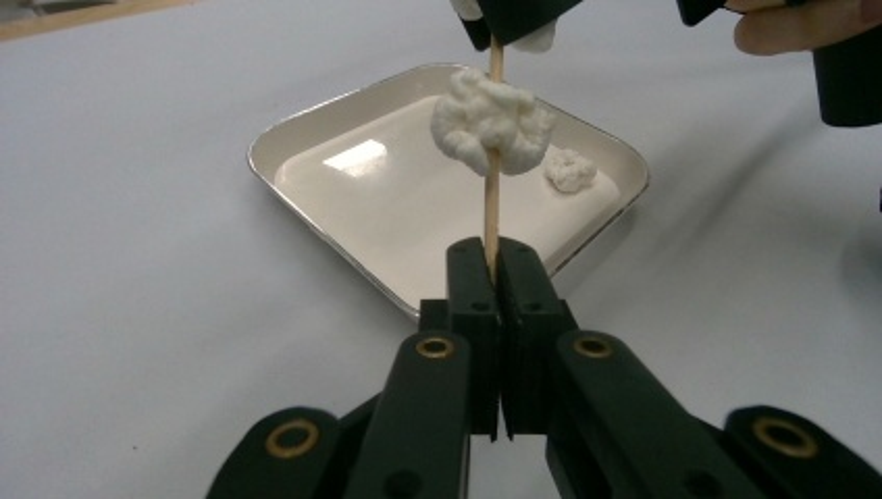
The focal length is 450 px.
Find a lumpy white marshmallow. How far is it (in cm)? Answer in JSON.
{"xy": [487, 117], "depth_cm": 10.1}
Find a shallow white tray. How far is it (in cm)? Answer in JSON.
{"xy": [387, 202], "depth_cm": 20.9}
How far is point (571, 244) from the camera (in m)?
0.198
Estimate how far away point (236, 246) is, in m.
0.187
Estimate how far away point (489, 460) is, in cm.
13.6
